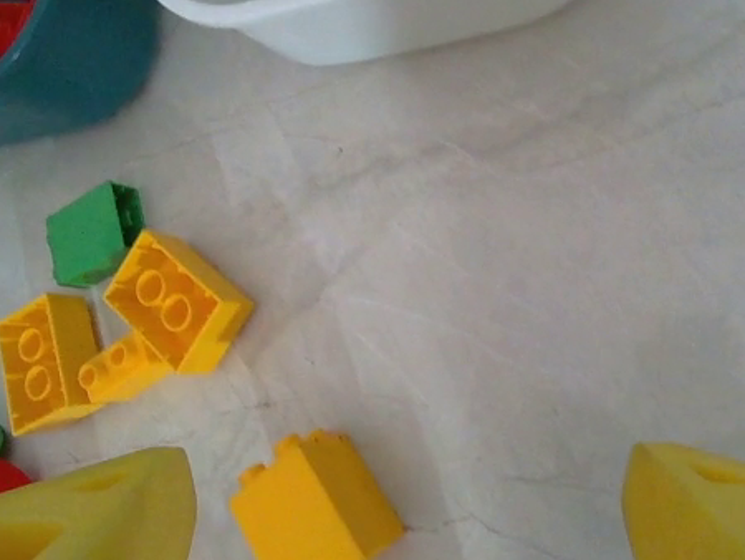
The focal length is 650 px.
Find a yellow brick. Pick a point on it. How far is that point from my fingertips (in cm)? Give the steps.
Where the fingertips would meet: at (406, 479), depth ≈ 9.3 cm
Yellow brick: at (313, 519), depth ≈ 18.8 cm
Forward = object depth - fingertip depth = 18.8 - 9.3 = 9.5 cm
Right of the fingertips ≈ -2.5 cm
Down from the fingertips ≈ 4.8 cm
Straight-line distance = √(forward² + right² + down²) = √(9.5² + (-2.5)² + 4.8²) = 10.9 cm
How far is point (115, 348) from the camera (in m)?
0.240
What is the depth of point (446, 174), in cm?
22.5
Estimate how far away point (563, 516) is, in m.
0.191
